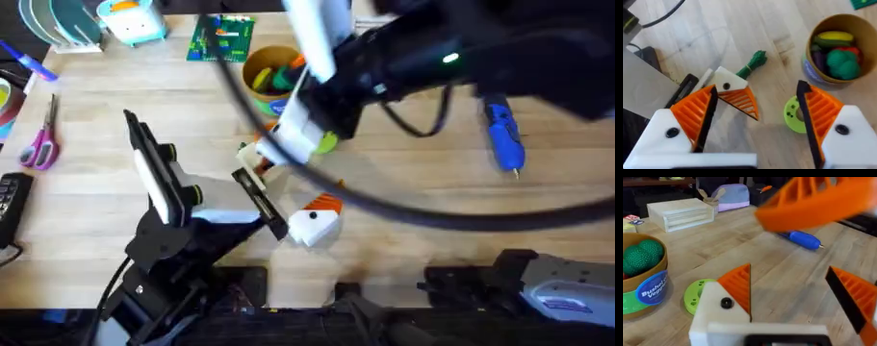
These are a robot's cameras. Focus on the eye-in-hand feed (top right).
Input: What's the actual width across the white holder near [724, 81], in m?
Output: 0.041 m
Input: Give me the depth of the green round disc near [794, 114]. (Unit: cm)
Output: 40.3 cm
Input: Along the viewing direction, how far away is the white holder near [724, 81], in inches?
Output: 10.5 in
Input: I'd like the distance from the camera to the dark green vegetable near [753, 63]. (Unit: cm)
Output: 42.6 cm
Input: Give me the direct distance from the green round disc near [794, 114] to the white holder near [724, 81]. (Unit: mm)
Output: 205 mm
